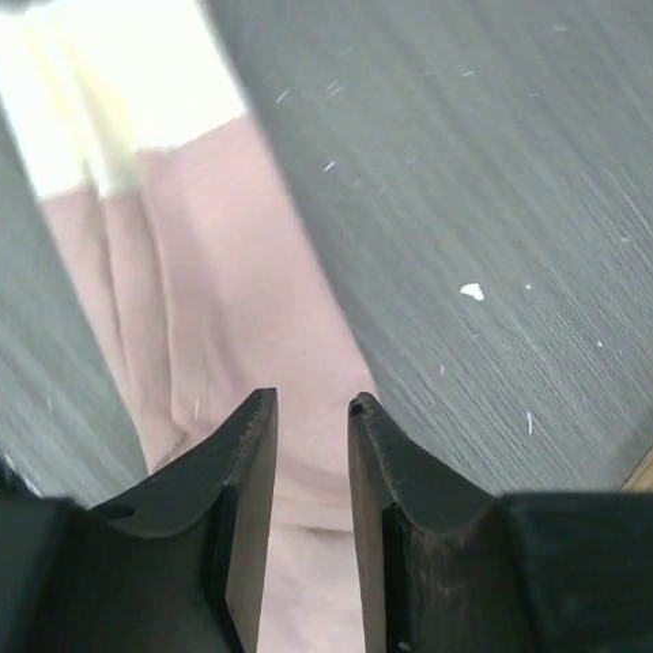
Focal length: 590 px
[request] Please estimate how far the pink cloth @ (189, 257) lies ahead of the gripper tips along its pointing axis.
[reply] Roughly 86 millimeters
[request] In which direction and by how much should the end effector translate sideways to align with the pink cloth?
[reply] Left by 47 millimeters
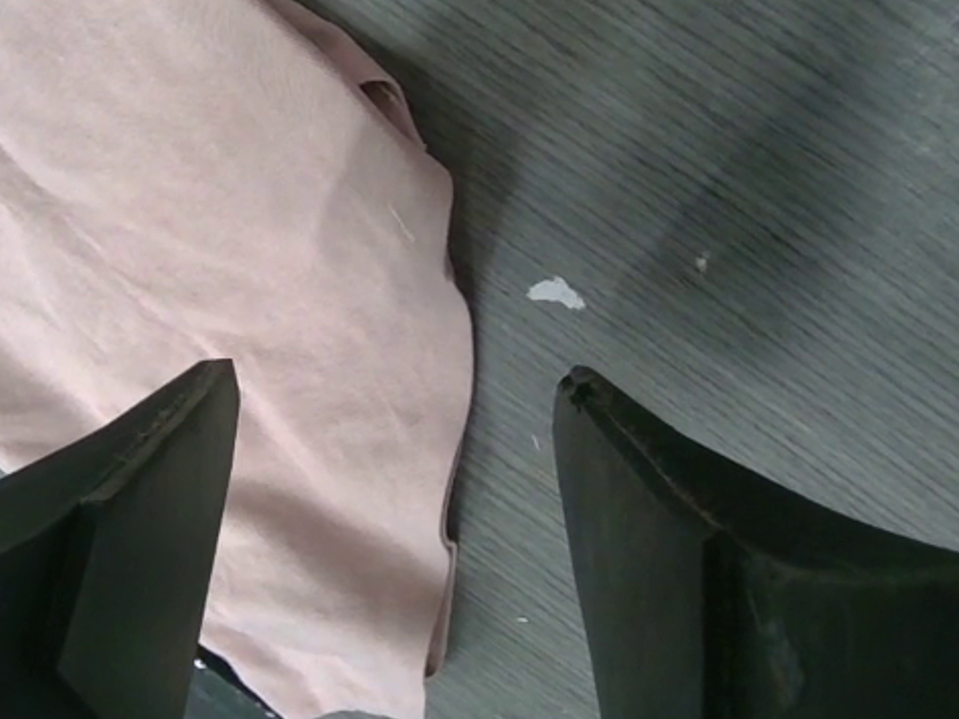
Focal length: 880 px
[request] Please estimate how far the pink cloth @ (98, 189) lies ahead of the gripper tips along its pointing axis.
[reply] Roughly 53 millimeters
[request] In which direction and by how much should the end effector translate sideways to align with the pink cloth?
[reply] Left by 63 millimeters
